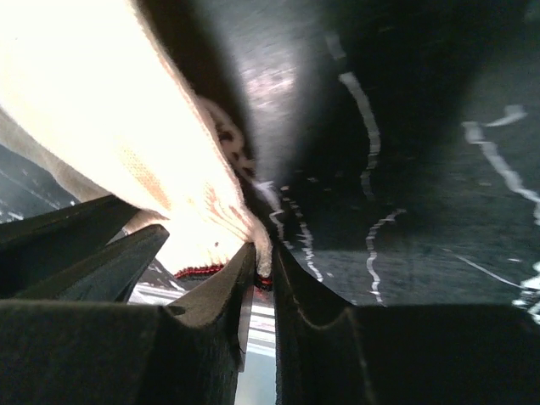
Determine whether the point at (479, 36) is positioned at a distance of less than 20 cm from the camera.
Yes.
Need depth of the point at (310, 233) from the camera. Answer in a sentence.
That's 13.3 cm.
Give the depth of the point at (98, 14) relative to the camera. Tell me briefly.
Around 8.3 cm.
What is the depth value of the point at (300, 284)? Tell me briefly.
9.2 cm.
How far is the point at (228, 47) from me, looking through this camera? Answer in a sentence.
That's 8.4 cm.
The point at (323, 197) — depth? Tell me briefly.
Around 11.5 cm.
